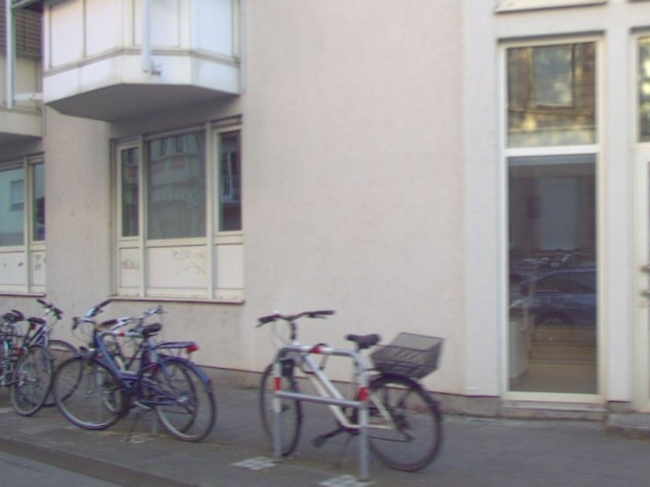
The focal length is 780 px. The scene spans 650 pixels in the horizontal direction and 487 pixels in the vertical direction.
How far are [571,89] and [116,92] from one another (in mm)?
5281

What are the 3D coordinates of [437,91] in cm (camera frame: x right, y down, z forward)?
(106, -137, 724)

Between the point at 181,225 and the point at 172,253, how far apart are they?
1.29 feet

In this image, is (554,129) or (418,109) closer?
(554,129)

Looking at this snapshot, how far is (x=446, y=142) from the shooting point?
7.13 m

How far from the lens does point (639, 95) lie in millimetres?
6516

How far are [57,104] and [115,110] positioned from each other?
2.20 feet

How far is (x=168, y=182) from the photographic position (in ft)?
34.1

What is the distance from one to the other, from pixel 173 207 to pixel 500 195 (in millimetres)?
4855

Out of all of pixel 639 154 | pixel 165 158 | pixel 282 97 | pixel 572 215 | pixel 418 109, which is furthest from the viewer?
pixel 572 215

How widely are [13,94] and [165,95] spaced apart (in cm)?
222

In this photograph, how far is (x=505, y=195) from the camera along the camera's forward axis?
273 inches

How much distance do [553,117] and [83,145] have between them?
6.66m

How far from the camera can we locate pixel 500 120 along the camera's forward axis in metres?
6.97

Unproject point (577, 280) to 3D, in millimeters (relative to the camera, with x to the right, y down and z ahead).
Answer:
(3821, 550, 11450)

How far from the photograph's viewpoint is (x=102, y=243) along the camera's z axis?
1120 centimetres

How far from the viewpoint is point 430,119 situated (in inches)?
287

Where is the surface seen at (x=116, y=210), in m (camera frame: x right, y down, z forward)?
(-2.81, -0.43, 11.11)

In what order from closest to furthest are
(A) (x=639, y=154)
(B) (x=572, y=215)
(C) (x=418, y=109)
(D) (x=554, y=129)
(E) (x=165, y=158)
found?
(A) (x=639, y=154) → (D) (x=554, y=129) → (C) (x=418, y=109) → (E) (x=165, y=158) → (B) (x=572, y=215)

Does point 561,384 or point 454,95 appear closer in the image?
point 454,95

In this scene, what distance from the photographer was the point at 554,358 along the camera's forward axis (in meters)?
9.04

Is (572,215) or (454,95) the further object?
(572,215)

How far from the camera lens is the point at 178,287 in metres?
10.2
